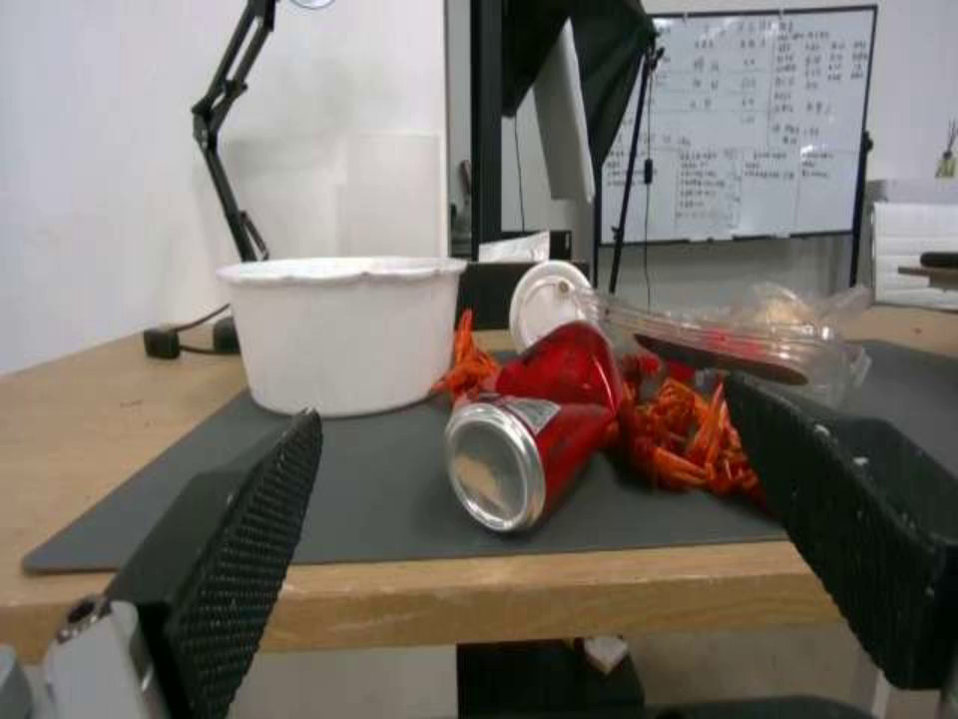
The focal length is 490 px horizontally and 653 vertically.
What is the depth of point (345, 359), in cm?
39.1
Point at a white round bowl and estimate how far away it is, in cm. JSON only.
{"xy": [344, 336], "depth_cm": 38.5}
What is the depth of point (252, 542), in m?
0.085
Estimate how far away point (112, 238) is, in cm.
81.8
